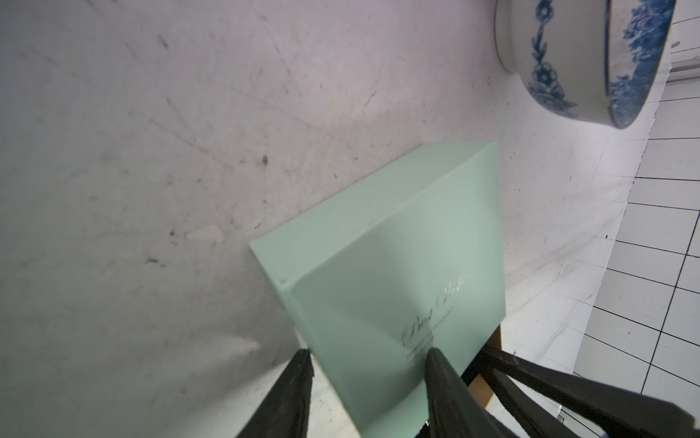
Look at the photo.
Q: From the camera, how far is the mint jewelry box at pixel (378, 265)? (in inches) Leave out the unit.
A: 2.7
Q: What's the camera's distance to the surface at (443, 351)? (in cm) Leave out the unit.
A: 9.8
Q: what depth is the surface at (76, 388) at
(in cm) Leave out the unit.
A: 6.4
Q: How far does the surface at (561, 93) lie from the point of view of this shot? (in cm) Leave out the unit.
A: 11.1
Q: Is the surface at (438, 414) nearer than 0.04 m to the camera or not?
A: nope
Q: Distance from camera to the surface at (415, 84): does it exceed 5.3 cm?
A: yep
